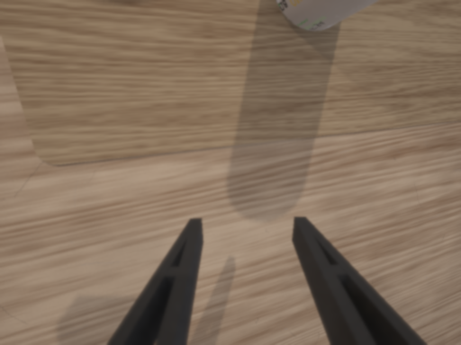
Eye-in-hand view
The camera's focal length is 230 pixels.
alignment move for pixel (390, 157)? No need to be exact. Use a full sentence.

In its own frame, the gripper should go toward pixel (390, 157) by 5 inches right and 0 inches up.

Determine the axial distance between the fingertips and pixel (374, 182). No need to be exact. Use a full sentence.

Moving straight along its axis, the tool tip reaches the level of pixel (374, 182) after 3 inches.

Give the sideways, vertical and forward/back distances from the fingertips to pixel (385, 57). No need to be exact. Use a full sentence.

In the end effector's own frame, reaching pixel (385, 57) takes a move of 4 inches right, 3 inches up and 4 inches forward.

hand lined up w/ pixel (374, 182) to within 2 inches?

no

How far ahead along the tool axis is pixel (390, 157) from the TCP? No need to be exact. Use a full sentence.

In the gripper's forward direction, the gap from the tips to pixel (390, 157) measures 4 inches.

